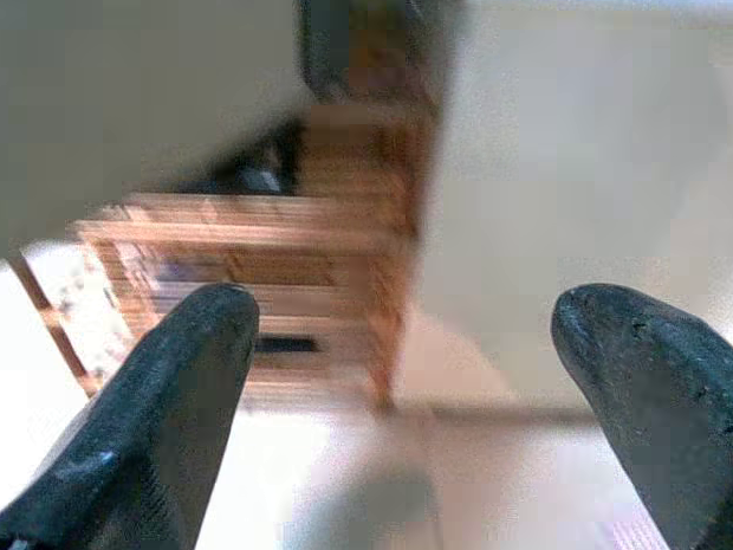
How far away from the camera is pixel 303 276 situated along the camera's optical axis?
81.5 cm

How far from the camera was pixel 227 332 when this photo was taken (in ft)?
0.275

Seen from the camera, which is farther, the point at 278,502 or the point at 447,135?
the point at 278,502

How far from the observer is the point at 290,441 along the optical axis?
88.5 centimetres

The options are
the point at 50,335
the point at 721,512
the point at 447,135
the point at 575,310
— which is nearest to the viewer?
the point at 721,512

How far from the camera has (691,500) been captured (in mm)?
69

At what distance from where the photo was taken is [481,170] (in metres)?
0.510

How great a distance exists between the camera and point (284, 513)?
2.615 feet

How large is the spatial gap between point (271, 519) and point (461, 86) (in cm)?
72.2

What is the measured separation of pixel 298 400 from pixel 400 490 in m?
0.257

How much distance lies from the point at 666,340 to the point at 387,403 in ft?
2.719

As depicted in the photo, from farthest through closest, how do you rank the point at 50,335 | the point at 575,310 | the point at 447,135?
the point at 50,335, the point at 447,135, the point at 575,310

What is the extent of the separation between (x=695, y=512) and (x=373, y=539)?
82.4 centimetres

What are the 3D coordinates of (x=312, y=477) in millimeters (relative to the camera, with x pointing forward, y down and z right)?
(841, 358, -96)

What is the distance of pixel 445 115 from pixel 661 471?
44.9 cm

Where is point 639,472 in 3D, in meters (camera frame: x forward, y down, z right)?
(0.081, 0.034, 0.047)

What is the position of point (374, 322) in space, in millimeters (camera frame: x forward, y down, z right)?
(822, 81, 13)

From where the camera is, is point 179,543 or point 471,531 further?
point 471,531

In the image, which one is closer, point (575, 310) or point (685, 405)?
point (685, 405)

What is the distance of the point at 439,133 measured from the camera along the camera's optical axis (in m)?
0.493

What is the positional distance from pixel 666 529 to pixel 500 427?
35.98 inches

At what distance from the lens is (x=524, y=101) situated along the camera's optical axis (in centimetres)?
45.5

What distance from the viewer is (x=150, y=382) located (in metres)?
0.065
